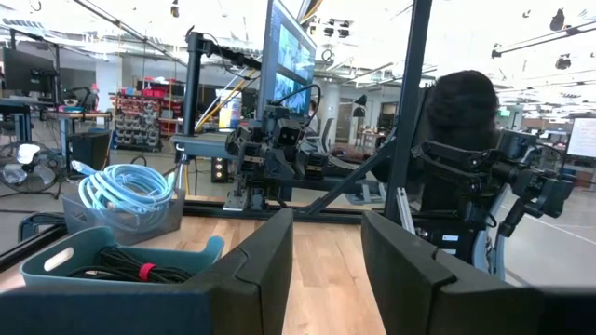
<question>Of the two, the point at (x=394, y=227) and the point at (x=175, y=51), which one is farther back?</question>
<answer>the point at (x=175, y=51)</answer>
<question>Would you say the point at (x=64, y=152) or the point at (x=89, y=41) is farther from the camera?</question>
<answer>the point at (x=89, y=41)</answer>
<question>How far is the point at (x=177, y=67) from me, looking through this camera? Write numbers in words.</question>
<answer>four hundred fifty-one centimetres</answer>
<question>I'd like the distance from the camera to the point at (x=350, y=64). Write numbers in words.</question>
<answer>four hundred thirty-one centimetres</answer>
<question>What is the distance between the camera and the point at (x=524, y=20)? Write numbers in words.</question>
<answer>three hundred sixty-four centimetres</answer>
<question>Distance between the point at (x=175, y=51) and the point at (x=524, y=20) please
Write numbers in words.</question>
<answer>four hundred sixty-seven centimetres</answer>
